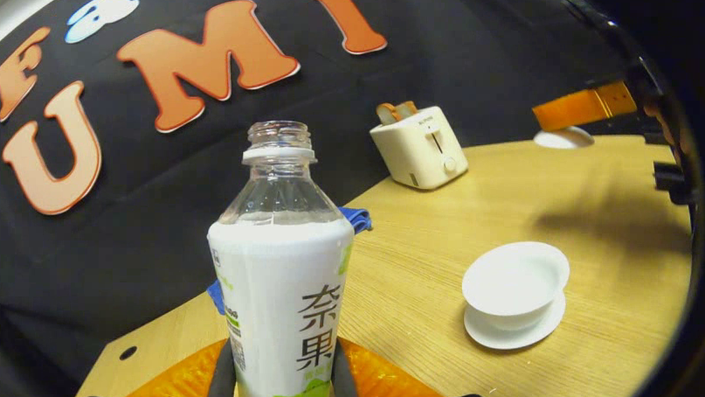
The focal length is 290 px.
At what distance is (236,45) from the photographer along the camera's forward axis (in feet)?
1.744

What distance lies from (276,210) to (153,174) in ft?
1.739

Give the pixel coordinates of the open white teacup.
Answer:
(514,282)

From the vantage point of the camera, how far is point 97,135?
390 mm

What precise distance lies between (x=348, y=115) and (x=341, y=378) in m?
0.687

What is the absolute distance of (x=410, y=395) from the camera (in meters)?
0.080

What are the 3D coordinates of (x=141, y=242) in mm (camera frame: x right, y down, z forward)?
(-433, 99, 451)

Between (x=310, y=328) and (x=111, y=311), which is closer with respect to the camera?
(x=310, y=328)

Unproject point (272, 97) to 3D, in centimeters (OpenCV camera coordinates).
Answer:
(-17.2, -27.0, 59.2)

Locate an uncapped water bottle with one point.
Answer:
[280, 316]

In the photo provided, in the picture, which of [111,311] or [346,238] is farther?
[111,311]

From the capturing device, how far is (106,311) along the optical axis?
1.320ft

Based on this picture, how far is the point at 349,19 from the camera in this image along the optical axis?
674mm

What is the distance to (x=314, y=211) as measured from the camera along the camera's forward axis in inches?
3.85

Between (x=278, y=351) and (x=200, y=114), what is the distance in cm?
58.1

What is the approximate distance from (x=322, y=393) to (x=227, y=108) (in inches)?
23.87

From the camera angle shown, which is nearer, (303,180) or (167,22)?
(303,180)

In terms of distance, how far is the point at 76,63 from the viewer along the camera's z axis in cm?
33.0

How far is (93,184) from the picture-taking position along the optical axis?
0.394m
